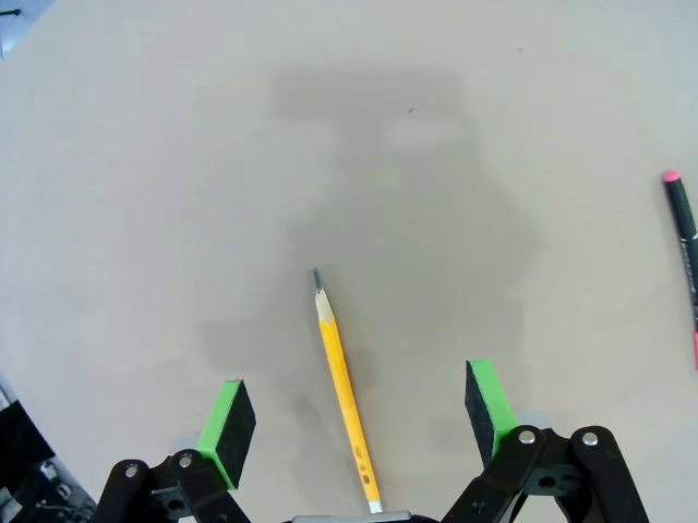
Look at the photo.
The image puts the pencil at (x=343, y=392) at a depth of 18.7cm.
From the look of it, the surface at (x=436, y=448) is 20.1cm from the camera.
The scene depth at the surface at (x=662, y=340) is 17.2cm.
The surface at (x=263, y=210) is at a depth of 17.3cm.
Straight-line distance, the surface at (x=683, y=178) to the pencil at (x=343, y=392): 20.8cm.
